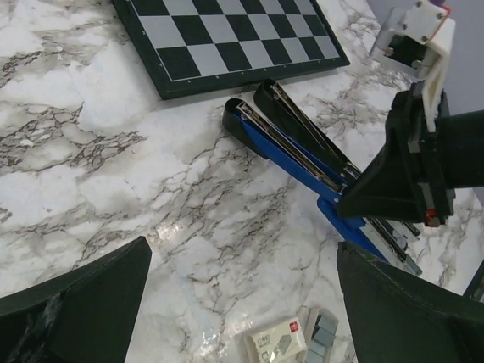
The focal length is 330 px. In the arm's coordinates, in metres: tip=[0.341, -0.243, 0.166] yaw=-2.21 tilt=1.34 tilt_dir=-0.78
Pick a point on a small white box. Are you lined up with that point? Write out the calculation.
Small white box: at (271, 343)
Where the gripper would land if lowered vertically: (151, 295)
Error right in the image: about 0.106 m
Error up in the image: about -0.035 m
Image right, in the arm's axes = (cos(yaw), sin(yaw)) = (cos(-2.21), sin(-2.21)) = (-0.597, -0.803)
Image up, in the arm's axes = (-sin(yaw), cos(yaw)) = (0.803, -0.597)
Move = error right * image right + error up * image up = 0.106 * (-0.597, -0.803) + (-0.035) * (0.803, -0.597) = (-0.091, -0.064) m
New position = tip + move = (0.341, -0.243) + (-0.091, -0.064) = (0.250, -0.307) m
Distance to move = sqrt((-0.091)^2 + (-0.064)^2) = 0.111 m
Lined up (within 0.02 m)? 0.111 >= 0.02, so no
